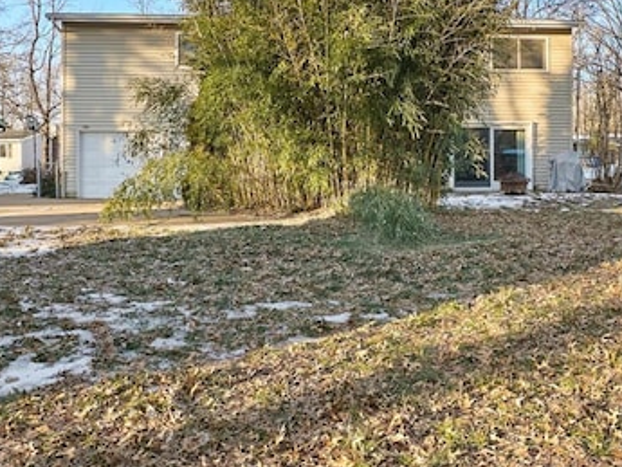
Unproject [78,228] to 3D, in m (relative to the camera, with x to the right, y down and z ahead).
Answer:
(-2.88, -0.09, 8.36)

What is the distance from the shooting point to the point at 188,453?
225 centimetres

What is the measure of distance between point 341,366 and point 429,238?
3727mm

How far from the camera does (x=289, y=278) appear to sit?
4948mm

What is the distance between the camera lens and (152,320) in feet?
12.8

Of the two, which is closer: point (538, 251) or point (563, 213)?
point (538, 251)

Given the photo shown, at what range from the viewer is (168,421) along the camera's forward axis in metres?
2.48

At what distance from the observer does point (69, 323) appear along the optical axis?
3.85m

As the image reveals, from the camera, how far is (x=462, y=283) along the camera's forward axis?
457 cm

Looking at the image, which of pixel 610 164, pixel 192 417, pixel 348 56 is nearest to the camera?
pixel 192 417

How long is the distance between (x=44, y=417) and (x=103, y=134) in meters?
13.2

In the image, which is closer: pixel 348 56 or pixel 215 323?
pixel 215 323

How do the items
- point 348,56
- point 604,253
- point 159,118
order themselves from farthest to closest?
point 159,118
point 348,56
point 604,253

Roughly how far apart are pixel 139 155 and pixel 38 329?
10.1 metres

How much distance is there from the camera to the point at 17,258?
601cm

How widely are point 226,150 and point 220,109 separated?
80cm

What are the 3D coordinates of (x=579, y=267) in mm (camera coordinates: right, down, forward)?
(2137, 275, 4877)

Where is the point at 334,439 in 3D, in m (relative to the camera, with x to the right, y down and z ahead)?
(0.09, 0.71, 2.28)

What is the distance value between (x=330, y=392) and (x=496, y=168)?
42.8 ft

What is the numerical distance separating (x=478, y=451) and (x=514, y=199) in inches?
430

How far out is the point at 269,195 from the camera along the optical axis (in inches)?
374

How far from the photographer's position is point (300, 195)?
9187 mm

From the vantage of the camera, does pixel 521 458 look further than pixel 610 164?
No
